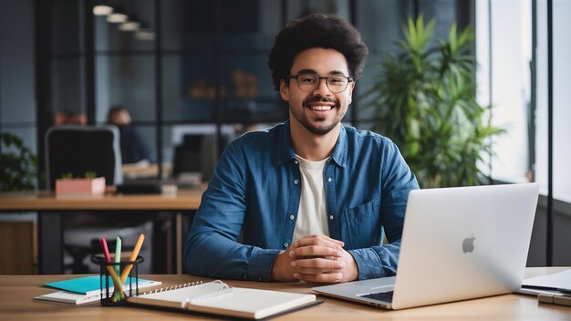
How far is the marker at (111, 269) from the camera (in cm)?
169.1
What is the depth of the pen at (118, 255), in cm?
171.2
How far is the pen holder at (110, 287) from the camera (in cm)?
170.2
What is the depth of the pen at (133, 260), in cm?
171.7
